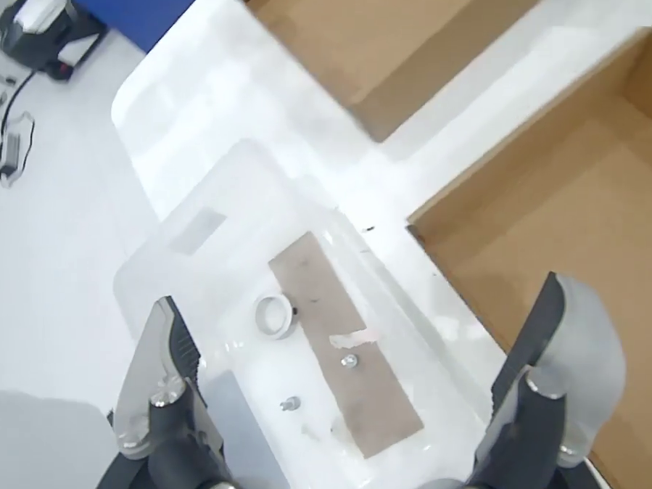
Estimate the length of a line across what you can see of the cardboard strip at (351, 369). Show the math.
True span ≈ 21.3 cm
Endpoints: (283, 250), (394, 443)
Span in pixels = √((394 − 283)² + (443 − 250)²) = 223 px
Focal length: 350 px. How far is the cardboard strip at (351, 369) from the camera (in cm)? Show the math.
Depth = focal length × true span ÷ span in pixels = 350 × 21.3 ÷ 223 = 33.4 cm
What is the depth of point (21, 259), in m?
1.722
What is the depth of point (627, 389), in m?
0.243
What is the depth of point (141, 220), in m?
1.486
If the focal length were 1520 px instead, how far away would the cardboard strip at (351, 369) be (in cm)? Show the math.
Depth = focal length × true span ÷ span in pixels = 1520 × 21.3 ÷ 223 = 145.2 cm
